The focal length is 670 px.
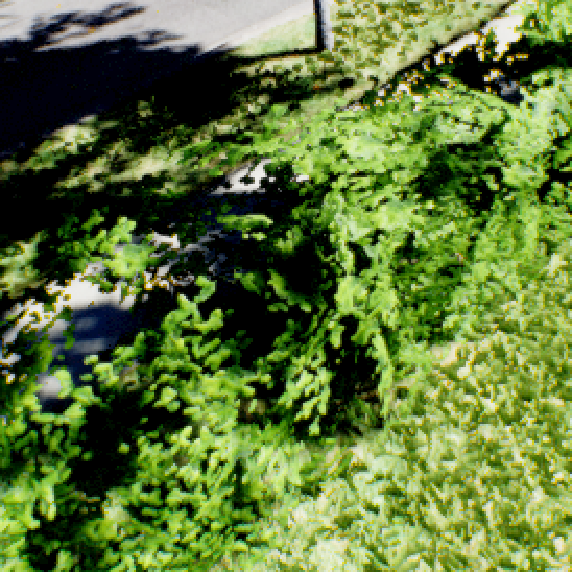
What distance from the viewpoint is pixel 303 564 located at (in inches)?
138

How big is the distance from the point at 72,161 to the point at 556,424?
4501mm

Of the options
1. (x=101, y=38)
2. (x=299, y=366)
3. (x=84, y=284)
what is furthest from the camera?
(x=101, y=38)

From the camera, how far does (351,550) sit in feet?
11.6

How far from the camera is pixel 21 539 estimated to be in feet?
8.48

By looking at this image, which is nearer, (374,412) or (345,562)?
(345,562)

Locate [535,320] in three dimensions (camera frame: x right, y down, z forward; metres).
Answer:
(1.53, 0.18, 4.26)

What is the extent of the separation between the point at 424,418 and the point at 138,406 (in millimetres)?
1756

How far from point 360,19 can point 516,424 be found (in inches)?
200

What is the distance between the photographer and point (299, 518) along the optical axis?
3.66 metres

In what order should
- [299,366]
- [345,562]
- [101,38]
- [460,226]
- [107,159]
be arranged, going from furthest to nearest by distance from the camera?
[101,38], [107,159], [460,226], [345,562], [299,366]

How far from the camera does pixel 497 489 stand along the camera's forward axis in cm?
359

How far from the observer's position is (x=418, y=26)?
6.85 meters

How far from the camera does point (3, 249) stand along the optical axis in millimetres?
5242

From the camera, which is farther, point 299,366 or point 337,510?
point 337,510

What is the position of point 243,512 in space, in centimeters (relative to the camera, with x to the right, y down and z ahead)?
(-21, 105, 340)

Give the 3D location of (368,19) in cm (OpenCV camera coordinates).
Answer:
(92, -298, 708)

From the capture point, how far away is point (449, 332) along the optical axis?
413 centimetres

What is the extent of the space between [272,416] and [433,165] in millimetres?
1735

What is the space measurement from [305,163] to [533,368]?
1.80m

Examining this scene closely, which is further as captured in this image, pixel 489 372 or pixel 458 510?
pixel 489 372

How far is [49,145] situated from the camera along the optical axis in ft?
20.6

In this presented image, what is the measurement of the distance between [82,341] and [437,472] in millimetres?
2396
